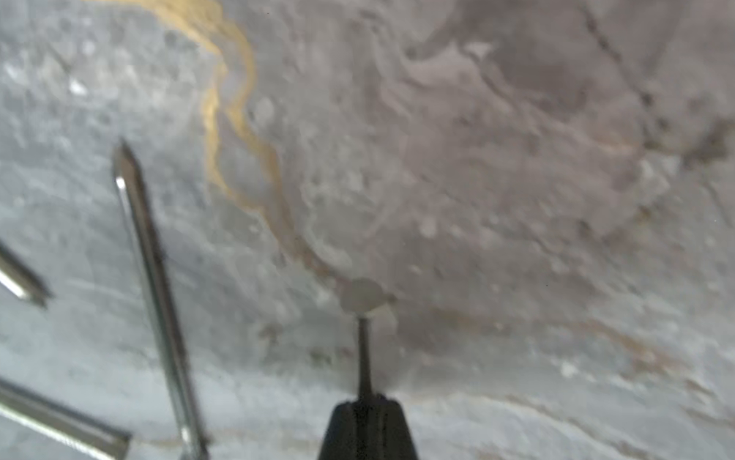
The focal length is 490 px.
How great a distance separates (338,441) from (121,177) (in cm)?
5.3

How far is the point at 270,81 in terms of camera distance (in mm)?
69

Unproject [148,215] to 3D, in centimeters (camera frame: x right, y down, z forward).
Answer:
(-3.6, -0.3, 8.3)

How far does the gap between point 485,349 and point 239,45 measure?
0.235 feet

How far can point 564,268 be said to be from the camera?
90 millimetres

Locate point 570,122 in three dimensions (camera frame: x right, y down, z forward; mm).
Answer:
(31, -16, 73)

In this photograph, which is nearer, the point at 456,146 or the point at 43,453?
the point at 456,146

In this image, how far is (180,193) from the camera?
81 millimetres

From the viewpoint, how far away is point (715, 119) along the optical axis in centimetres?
7.3

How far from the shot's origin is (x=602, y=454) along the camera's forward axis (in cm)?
12.5

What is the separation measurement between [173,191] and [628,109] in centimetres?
7.2

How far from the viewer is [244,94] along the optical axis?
7.1 cm

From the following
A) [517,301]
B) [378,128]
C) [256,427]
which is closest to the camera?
[378,128]

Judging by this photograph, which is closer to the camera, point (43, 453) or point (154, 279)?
point (154, 279)

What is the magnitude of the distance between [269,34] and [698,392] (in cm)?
11.3

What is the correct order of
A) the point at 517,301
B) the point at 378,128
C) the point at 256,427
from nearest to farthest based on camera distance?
the point at 378,128 < the point at 517,301 < the point at 256,427

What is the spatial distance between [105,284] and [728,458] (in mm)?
145

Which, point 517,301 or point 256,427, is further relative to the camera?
point 256,427

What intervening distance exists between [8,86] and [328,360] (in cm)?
7.0

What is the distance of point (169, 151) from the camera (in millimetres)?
76

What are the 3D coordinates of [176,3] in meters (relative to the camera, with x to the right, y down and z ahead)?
(-0.026, -0.028, 0.063)

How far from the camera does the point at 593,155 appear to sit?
77mm

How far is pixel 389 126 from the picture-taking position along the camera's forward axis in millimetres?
74
